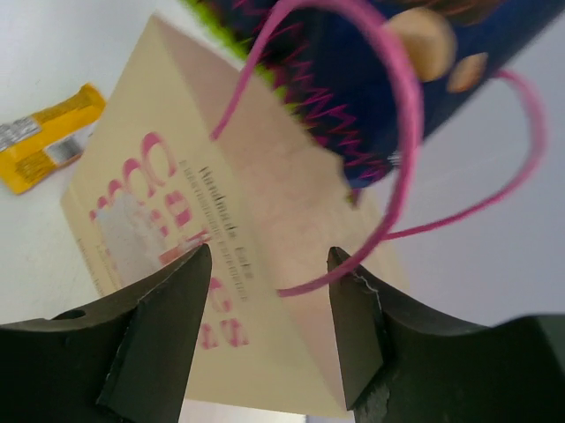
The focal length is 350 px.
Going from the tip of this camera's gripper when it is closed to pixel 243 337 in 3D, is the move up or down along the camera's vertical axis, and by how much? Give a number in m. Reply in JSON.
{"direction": "down", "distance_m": 0.049}

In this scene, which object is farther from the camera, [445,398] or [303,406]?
[303,406]

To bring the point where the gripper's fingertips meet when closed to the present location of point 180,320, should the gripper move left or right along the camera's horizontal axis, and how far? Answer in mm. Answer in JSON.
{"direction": "left", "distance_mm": 25}

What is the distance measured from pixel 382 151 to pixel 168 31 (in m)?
0.117

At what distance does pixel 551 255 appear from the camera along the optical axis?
0.311 meters

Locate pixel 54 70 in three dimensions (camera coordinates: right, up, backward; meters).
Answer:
(-0.256, 0.165, -0.383)

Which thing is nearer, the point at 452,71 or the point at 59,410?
the point at 59,410

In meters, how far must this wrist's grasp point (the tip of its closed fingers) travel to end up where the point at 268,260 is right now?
0.008

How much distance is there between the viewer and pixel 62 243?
0.335 meters

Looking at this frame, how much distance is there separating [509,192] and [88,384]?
40.7cm

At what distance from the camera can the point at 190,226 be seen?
0.626ft

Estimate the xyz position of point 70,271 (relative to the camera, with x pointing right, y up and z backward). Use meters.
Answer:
(-0.206, -0.053, -0.332)

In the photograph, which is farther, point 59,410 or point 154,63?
point 154,63

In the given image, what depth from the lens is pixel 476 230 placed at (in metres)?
0.374

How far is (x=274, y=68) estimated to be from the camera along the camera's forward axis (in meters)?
0.132

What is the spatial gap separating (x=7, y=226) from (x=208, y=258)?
27.4cm

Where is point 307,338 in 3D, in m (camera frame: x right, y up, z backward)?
(0.011, -0.056, -0.157)

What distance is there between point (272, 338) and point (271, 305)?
2.0 centimetres

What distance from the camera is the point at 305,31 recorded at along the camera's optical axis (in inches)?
4.50

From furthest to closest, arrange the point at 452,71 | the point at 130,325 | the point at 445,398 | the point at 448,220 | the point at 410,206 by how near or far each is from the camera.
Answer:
1. the point at 410,206
2. the point at 448,220
3. the point at 452,71
4. the point at 130,325
5. the point at 445,398

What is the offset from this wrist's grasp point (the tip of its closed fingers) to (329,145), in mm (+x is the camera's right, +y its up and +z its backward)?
(26, 47, 2)

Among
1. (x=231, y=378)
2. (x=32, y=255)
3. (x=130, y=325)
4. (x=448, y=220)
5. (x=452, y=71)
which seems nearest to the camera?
(x=130, y=325)

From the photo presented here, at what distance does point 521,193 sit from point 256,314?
0.319 metres

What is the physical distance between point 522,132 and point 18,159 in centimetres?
50.8

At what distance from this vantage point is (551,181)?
1.081ft

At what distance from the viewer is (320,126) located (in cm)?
14.2

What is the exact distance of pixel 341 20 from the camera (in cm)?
10.6
